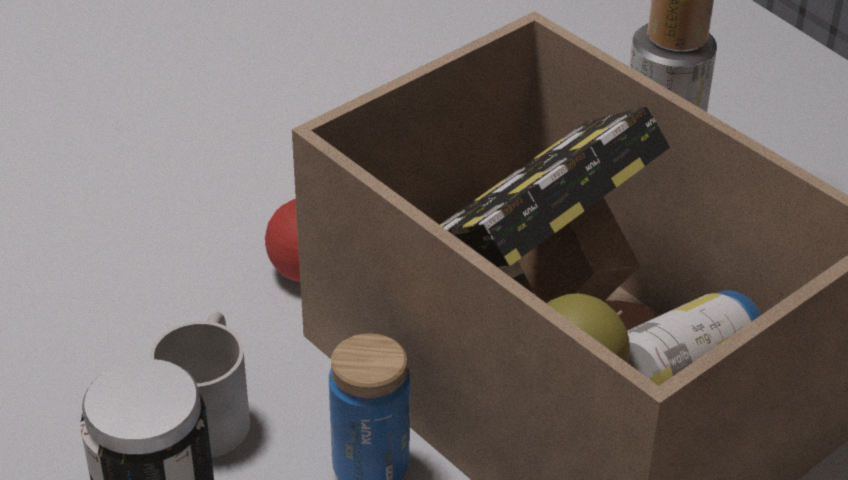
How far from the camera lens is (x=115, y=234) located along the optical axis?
1.448 meters

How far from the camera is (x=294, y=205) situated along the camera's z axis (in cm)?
137.1

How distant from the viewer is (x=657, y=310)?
1367 mm

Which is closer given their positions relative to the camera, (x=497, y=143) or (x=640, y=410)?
(x=640, y=410)

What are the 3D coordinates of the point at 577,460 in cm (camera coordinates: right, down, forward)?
(10.7, 15.4, 109.4)

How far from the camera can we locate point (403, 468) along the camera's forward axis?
3.982 feet

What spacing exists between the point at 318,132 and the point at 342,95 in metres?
0.412

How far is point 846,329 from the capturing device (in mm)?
1139

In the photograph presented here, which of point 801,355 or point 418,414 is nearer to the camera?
point 801,355

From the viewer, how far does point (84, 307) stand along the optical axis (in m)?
1.373

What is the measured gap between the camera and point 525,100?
4.511ft

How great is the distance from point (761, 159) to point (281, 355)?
1.417 feet

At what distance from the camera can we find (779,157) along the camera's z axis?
1.183 metres

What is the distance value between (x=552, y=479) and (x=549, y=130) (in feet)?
1.192

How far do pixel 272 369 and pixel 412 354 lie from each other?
0.160m

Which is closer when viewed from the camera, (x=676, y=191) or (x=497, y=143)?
(x=676, y=191)

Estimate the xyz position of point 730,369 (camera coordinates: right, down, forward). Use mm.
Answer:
(202, 85, 1036)
